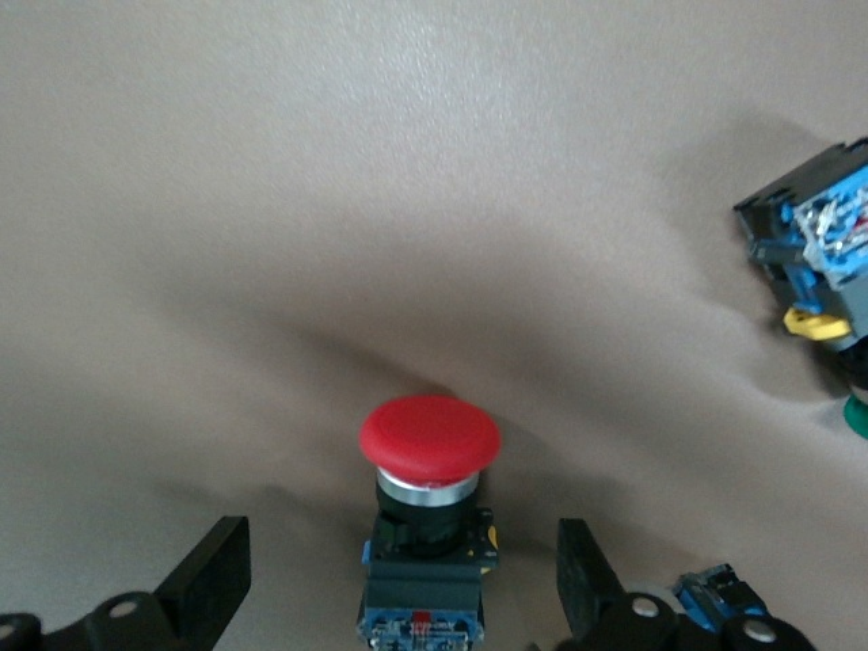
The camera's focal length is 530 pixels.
**From the wrist cam's point of view, where is the red-capped button seen at (430, 503) relative to the gripper's aim, horizontally and vertically?**
Right 0.8 cm; up 1.9 cm.

